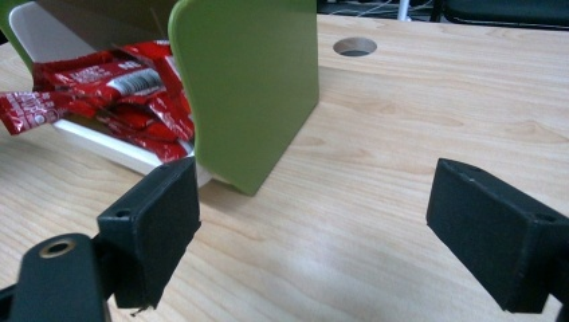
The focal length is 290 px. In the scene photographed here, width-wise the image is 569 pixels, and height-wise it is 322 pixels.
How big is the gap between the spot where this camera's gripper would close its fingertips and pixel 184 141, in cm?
7.7

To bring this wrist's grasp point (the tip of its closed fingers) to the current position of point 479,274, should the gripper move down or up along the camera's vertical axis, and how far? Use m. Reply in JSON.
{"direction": "down", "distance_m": 0.023}

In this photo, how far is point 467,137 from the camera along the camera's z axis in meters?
0.221

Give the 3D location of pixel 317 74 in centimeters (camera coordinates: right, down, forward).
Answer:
(2.8, -7.3, 24.8)

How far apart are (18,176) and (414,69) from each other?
37.8 cm

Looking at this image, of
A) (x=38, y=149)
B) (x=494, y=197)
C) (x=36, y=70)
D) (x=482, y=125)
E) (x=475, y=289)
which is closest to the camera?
(x=494, y=197)

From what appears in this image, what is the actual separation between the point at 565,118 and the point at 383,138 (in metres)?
0.140

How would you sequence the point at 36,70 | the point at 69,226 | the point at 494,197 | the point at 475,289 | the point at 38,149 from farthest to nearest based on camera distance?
the point at 38,149 → the point at 69,226 → the point at 36,70 → the point at 475,289 → the point at 494,197

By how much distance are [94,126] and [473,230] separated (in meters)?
0.197

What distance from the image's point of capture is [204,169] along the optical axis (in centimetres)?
15.0

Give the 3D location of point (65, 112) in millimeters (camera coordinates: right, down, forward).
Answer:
(-135, -30, 178)

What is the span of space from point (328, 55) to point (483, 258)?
300 mm

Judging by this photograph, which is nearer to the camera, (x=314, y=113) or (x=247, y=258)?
(x=247, y=258)

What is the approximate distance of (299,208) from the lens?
194mm

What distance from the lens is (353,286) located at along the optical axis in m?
0.156

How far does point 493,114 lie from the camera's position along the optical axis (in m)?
0.236

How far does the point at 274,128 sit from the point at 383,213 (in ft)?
0.299

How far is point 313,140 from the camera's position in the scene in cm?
23.9

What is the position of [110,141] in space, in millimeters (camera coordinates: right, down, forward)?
(-98, -11, 165)

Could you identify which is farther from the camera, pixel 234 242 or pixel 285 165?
pixel 285 165

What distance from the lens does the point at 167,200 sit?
0.073 metres

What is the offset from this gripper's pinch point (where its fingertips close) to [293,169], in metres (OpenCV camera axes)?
(-0.002, 0.000, 0.106)

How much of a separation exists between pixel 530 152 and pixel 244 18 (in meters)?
0.213

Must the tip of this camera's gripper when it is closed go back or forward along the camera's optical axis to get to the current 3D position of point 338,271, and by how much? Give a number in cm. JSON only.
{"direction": "forward", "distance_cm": 5.0}

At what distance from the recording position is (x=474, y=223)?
7.6 cm

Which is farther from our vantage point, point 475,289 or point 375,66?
point 375,66

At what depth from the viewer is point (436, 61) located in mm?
302
